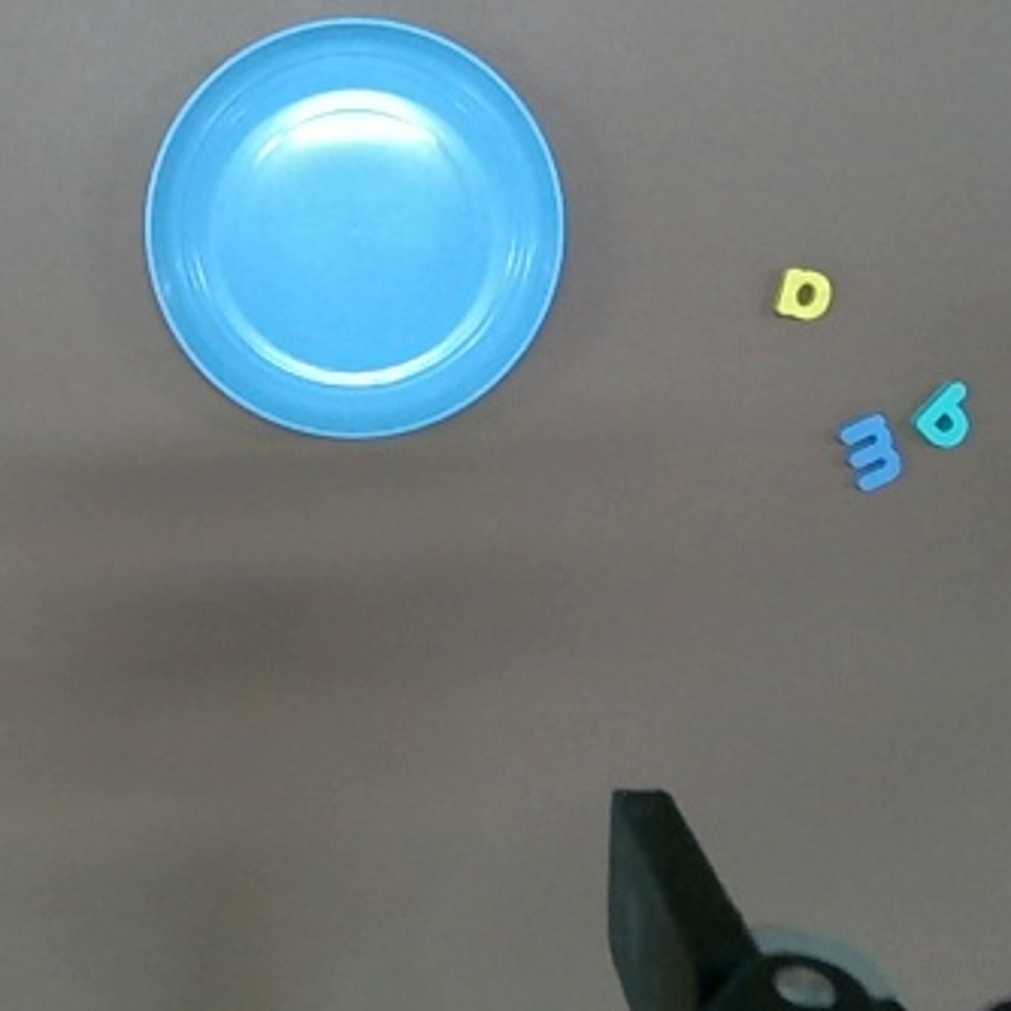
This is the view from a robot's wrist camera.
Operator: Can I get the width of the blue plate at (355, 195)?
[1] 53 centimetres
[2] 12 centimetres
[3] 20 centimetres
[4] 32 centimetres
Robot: 3
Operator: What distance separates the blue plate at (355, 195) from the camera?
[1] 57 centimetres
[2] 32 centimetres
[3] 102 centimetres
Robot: 1
